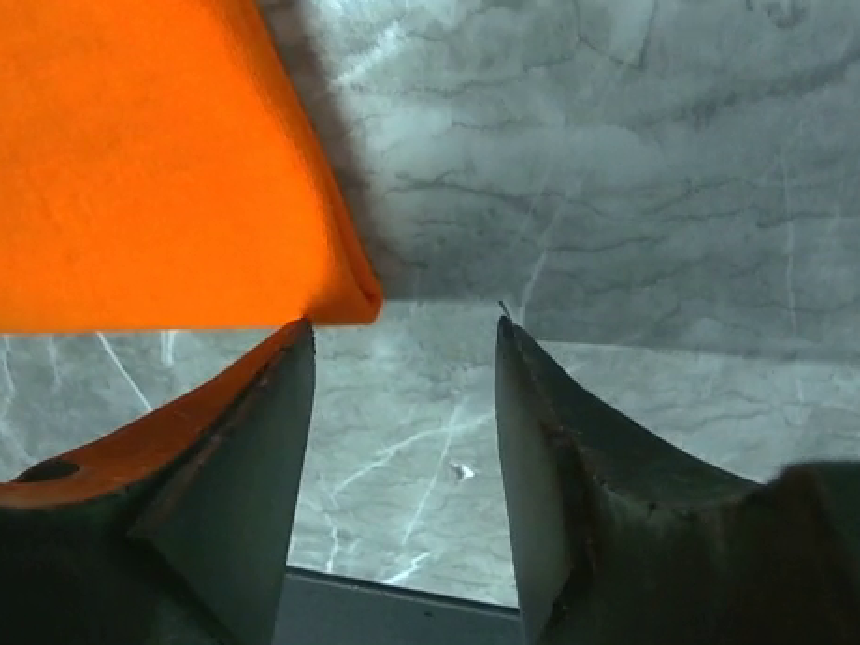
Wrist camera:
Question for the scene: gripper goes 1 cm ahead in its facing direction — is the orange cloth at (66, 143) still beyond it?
yes
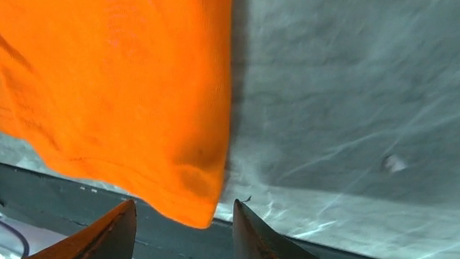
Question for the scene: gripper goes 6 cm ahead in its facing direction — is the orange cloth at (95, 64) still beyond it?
no
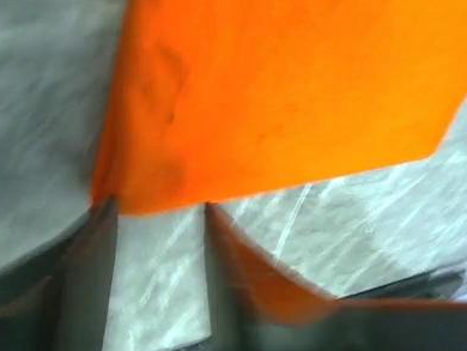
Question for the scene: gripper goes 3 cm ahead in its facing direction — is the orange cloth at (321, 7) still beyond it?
yes
